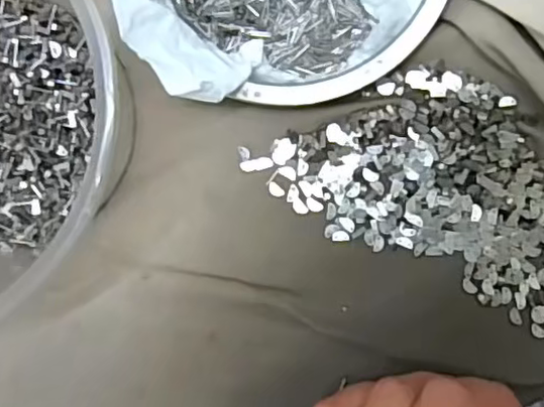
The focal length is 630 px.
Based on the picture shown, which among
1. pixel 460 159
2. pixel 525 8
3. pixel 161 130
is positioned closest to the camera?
pixel 525 8

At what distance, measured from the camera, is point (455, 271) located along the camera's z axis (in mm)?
239

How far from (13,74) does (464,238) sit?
181 mm

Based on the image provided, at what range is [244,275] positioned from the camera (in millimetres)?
248

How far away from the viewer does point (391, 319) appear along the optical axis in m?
0.242

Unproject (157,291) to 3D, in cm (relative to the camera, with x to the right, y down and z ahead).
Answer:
(-4.3, 3.3, 25.3)

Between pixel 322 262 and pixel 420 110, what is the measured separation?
0.225ft

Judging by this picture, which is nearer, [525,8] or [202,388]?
[525,8]

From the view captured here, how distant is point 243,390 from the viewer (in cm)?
25.4

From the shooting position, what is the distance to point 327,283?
9.62 inches

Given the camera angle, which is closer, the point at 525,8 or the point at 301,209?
the point at 525,8

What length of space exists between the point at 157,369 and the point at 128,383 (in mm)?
13

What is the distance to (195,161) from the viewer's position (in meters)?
0.253

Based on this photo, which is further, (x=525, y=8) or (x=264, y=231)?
(x=264, y=231)

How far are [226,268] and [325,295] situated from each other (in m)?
0.039

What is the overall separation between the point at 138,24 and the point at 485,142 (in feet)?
0.440

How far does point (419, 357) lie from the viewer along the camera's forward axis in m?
0.241

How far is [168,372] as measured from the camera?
10.17 inches

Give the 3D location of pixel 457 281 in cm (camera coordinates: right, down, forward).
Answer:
(7.0, 2.9, 23.9)

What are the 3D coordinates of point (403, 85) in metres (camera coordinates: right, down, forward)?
(0.050, -0.045, 0.234)

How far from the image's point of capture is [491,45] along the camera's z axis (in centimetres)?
21.8

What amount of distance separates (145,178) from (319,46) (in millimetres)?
87

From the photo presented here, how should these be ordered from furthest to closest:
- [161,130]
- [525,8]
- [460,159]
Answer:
[161,130] → [460,159] → [525,8]
